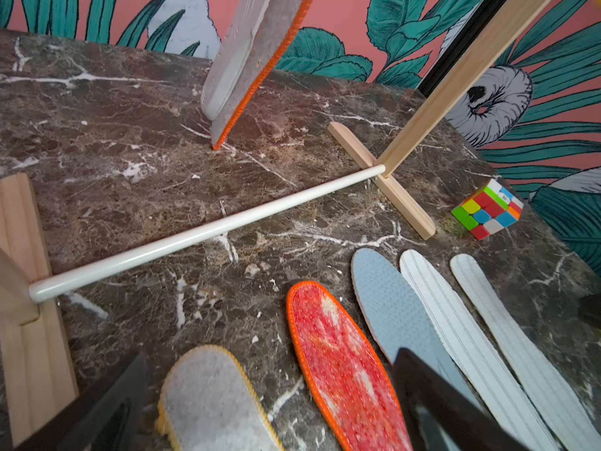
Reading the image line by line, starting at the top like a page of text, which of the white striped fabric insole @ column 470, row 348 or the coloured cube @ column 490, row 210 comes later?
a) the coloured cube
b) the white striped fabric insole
b)

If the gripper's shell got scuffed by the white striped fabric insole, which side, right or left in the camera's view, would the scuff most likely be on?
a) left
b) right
b)

